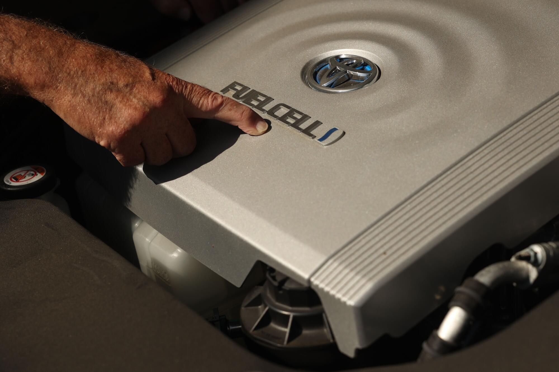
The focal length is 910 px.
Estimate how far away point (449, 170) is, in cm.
74.9
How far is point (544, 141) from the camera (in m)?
0.755
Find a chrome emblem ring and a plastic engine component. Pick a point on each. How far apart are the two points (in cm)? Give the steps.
Chrome emblem ring: at (341, 74), depth ≈ 88.6 cm
Plastic engine component: at (285, 314), depth ≈ 75.0 cm
Gap in the image plane ≈ 22.4 cm
Depth gap = 88.6 − 75.0 = 13.6 cm
Straight-line distance = √(gap in the image plane² + depth gap²) = √(22.4² + 13.6²) = 26.2 cm
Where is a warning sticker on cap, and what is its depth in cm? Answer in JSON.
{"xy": [24, 175], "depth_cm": 93.9}
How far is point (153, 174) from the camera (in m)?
0.848
